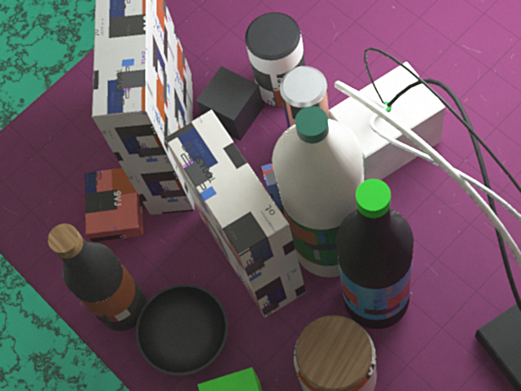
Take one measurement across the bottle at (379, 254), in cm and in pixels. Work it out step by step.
Real size ≈ 7.2 cm
Endpoints: (337, 254), (412, 254)
Size in pixels = 412 - 337 = 75 px
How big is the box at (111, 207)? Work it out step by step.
Real size ≈ 8.6 cm
Endpoints: (107, 170), (116, 238)
Size in pixels = sqrt((116 - 107)^2 + (238 - 170)^2) = 69 px
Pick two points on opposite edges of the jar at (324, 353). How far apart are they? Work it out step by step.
Real size ≈ 8.2 cm
Endpoints: (294, 353), (374, 353)
Size in pixels = 374 - 294 = 80 px
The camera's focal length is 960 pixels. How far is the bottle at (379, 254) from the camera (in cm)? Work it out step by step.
Distance = focal length * real size / size in pixels = 960 * 7.2 / 75 = 92.2 cm
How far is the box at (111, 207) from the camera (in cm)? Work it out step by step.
Distance = focal length * real size / size in pixels = 960 * 8.6 / 69 = 119.7 cm
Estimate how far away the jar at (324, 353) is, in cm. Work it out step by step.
Distance = focal length * real size / size in pixels = 960 * 8.2 / 80 = 98.4 cm
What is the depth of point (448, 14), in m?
1.251
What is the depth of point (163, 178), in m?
1.092
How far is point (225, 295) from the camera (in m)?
1.136
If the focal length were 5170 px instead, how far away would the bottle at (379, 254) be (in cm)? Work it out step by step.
Distance = focal length * real size / size in pixels = 5170 * 7.2 / 75 = 496.3 cm
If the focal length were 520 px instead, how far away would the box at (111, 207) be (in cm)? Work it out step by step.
Distance = focal length * real size / size in pixels = 520 * 8.6 / 69 = 64.8 cm
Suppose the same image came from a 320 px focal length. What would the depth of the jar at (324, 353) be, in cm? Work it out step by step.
Distance = focal length * real size / size in pixels = 320 * 8.2 / 80 = 32.8 cm
